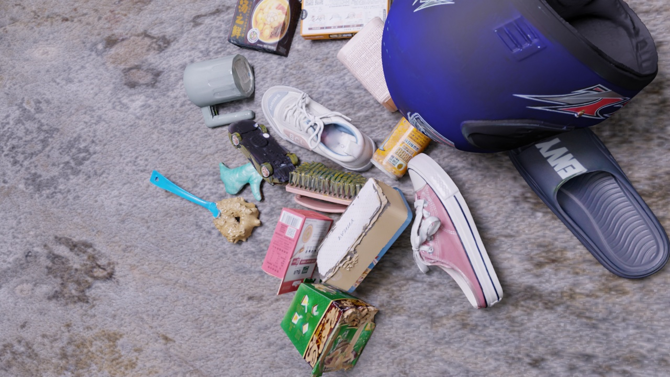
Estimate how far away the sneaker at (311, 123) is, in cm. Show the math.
Edge pixels: (261, 98), (373, 154)
Real size parallel to the image plane ≈ 20.8 cm
Size in pixels = √((373 - 261)² + (154 - 98)²) = 125 px
Focal length ≈ 480 px
Depth = focal length · real size / size in pixels = 480 · 20.8 / 125 = 79.9 cm
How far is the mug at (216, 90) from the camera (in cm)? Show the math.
Edge pixels: (185, 92), (254, 78)
Real size parallel to the image plane ≈ 13.1 cm
Size in pixels = √((254 - 185)² + (92 - 78)²) = 70 px
Depth = focal length · real size / size in pixels = 480 · 13.1 / 70 = 89.8 cm
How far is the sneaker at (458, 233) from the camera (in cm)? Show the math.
Edge pixels: (414, 156), (476, 307)
Real size parallel to the image plane ≈ 23.6 cm
Size in pixels = √((476 - 414)² + (307 - 156)²) = 163 px
Depth = focal length · real size / size in pixels = 480 · 23.6 / 163 = 69.5 cm
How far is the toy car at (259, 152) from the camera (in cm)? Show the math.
Edge pixels: (229, 124), (288, 180)
Real size parallel to the image plane ≈ 14.3 cm
Size in pixels = √((288 - 229)² + (180 - 124)²) = 81 px
Depth = focal length · real size / size in pixels = 480 · 14.3 / 81 = 84.7 cm
